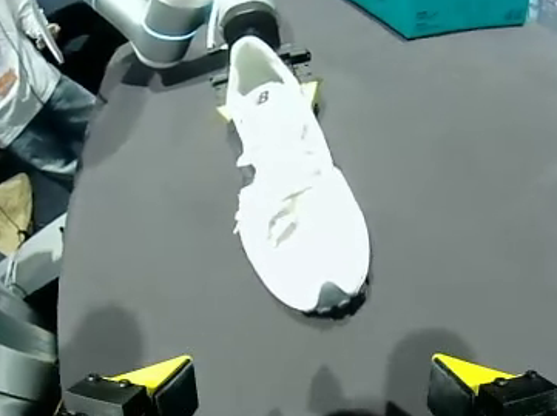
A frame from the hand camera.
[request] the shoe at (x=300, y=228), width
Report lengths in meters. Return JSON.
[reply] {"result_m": 0.086}
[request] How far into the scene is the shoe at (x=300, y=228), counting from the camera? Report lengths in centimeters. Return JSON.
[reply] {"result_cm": 24.9}
